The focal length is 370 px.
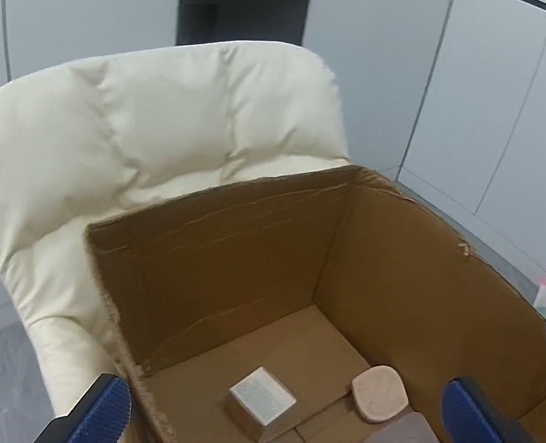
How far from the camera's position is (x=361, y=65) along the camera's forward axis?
3.822ft

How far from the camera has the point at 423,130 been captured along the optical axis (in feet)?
5.076

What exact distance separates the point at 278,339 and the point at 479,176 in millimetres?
1314

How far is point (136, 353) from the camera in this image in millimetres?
346

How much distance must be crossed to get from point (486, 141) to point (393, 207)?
1256 mm

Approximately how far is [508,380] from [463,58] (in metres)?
1.416

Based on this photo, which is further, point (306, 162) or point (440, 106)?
point (440, 106)

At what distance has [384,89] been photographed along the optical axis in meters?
1.311

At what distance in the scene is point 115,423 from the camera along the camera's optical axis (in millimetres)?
90

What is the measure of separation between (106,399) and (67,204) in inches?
12.12

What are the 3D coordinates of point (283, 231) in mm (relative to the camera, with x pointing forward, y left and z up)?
(377, -10, -10)

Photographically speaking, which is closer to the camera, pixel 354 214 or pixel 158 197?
pixel 354 214

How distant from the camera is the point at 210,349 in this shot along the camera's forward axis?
415mm

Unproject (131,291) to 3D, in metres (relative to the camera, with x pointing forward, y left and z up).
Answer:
(0.299, 0.121, -0.057)

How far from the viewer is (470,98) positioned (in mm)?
1313

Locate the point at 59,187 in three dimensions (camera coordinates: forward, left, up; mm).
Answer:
(330, 214, 40)

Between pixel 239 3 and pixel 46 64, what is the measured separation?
46.3 centimetres

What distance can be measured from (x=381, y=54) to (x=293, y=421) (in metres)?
1.214

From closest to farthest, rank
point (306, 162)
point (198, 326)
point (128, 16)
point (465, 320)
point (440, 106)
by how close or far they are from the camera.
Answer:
point (465, 320) → point (198, 326) → point (306, 162) → point (128, 16) → point (440, 106)

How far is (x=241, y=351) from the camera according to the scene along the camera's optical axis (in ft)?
1.382

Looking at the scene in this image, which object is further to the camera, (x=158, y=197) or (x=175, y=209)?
(x=158, y=197)

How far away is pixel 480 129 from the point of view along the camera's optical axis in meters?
1.318

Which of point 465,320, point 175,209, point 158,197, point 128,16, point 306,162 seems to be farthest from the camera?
point 128,16
